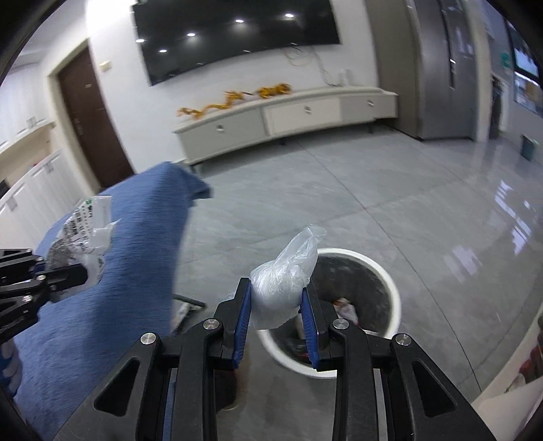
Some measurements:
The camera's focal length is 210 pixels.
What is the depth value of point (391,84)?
Around 1290 mm.
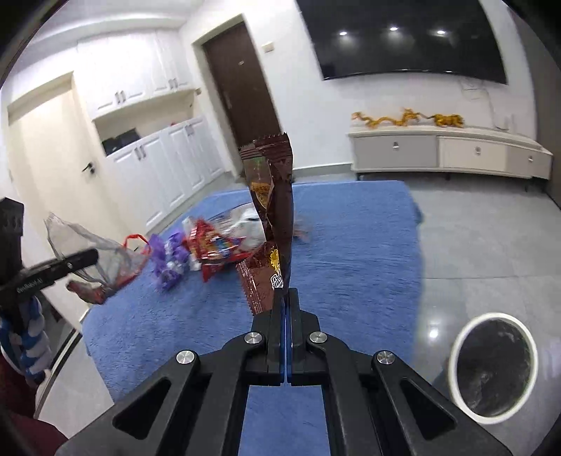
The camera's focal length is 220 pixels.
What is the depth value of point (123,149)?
Around 1447 mm.
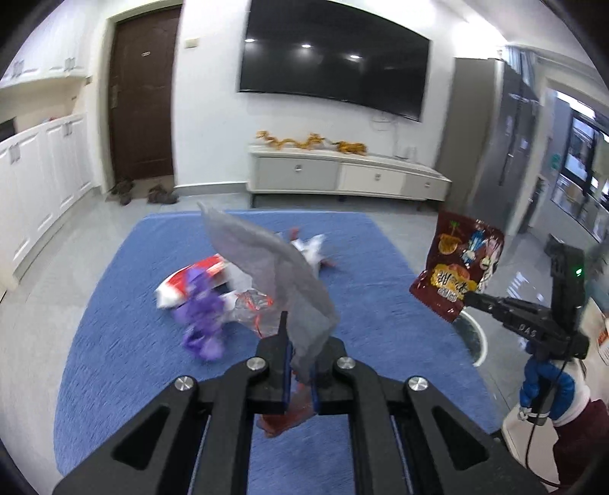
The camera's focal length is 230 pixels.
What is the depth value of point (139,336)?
Around 261 mm.
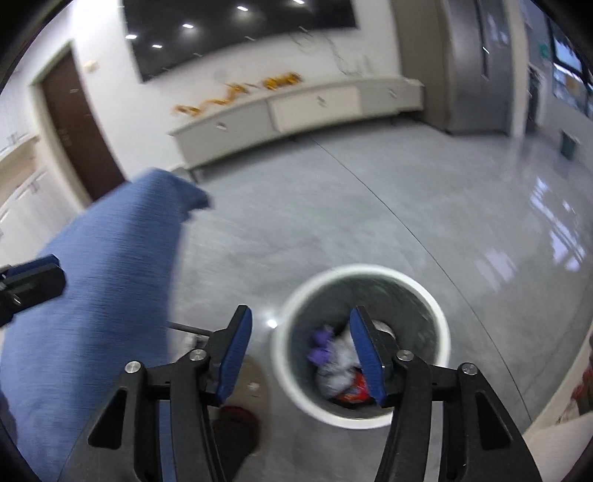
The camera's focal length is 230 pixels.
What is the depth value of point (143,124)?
Around 1166 mm.
